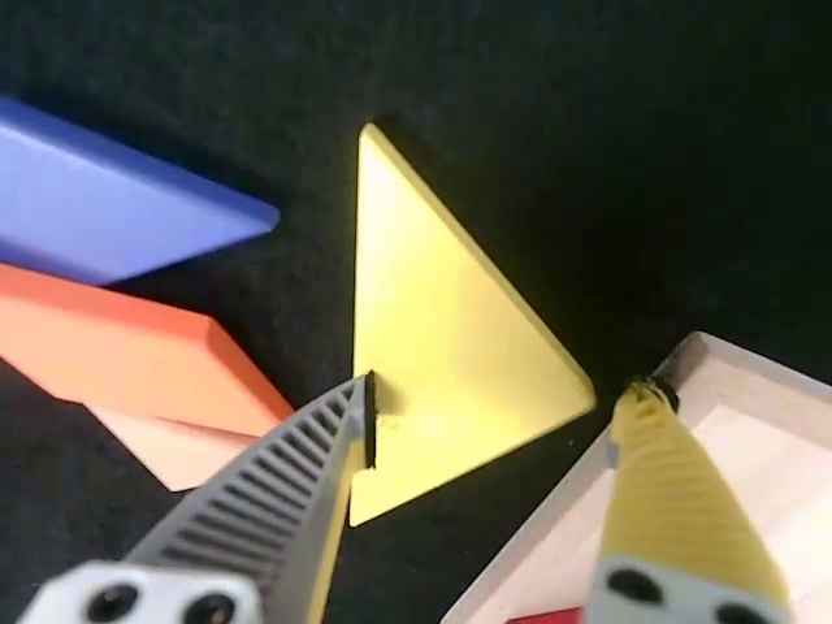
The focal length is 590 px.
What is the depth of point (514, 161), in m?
0.101
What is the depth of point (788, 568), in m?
0.147
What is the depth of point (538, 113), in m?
0.097
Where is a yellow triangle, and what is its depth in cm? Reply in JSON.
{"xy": [442, 352], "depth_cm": 11.5}
